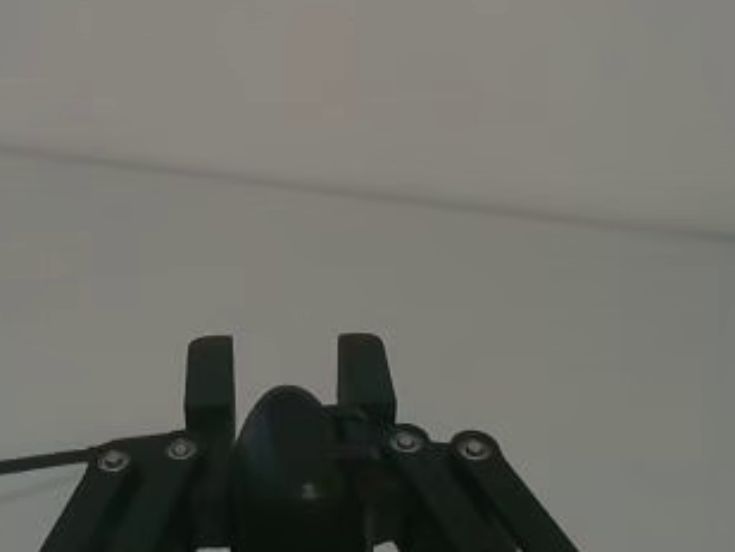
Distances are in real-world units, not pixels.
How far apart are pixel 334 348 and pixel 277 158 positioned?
198 millimetres

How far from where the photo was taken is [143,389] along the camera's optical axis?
1.410 ft

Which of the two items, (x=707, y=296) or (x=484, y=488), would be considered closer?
(x=484, y=488)

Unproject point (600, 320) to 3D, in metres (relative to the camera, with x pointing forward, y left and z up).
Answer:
(0.510, -0.120, -0.022)

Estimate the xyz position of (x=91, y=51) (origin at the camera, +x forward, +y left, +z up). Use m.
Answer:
(0.595, 0.183, 0.149)

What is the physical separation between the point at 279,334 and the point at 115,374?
8.5 cm

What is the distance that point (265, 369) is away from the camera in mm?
450

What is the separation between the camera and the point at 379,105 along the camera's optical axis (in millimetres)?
599

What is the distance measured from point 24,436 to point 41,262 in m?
0.129

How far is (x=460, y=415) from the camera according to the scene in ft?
1.447

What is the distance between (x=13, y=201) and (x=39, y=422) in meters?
0.188

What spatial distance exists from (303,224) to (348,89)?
0.328 feet

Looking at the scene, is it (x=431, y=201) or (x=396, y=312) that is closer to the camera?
(x=396, y=312)

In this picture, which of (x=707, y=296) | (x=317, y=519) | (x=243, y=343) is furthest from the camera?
(x=707, y=296)

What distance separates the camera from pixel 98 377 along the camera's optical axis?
1.421 feet

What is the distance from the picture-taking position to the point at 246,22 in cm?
57.4

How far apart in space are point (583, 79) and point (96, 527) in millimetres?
498

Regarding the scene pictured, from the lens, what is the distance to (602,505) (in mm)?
406

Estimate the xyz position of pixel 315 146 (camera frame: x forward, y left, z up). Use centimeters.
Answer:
(61.8, 3.5, 8.6)

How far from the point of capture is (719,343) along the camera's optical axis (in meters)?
0.505

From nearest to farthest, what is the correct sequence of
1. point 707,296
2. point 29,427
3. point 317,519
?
point 317,519, point 29,427, point 707,296

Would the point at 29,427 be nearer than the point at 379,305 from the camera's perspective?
Yes

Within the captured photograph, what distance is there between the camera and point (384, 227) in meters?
0.563
